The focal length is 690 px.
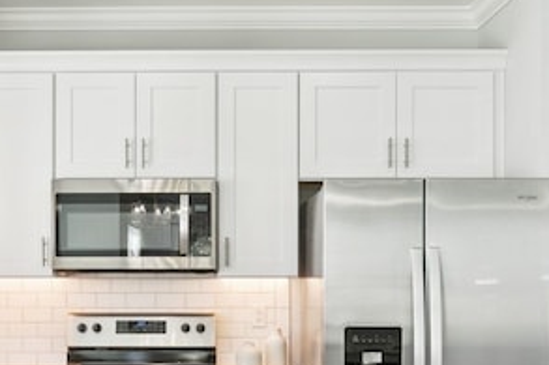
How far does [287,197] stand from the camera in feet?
10.7

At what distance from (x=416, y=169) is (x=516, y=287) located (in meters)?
0.78

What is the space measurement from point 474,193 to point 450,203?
99 mm

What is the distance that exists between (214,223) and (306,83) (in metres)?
0.78

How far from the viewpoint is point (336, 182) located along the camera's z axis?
9.06ft

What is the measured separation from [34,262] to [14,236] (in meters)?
0.16

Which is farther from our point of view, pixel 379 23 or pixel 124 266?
pixel 379 23

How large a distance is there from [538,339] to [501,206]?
0.53 m

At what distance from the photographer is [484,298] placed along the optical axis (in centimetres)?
273

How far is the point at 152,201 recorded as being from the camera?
3.15 metres

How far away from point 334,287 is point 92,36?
74.1 inches

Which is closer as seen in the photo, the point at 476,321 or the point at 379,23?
the point at 476,321

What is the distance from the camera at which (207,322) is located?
3.37 m

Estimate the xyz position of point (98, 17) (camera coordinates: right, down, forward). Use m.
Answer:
(-0.90, -0.83, 3.57)

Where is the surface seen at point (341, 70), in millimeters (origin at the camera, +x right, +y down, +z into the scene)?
(303, -510, 3338)

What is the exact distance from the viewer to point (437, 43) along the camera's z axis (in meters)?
3.74

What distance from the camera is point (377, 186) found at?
2.76 m

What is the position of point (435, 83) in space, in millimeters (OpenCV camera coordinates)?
(735, -446, 3369)

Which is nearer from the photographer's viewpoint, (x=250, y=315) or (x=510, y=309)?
(x=510, y=309)

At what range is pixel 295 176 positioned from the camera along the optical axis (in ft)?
10.7

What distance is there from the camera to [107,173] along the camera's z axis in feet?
10.5
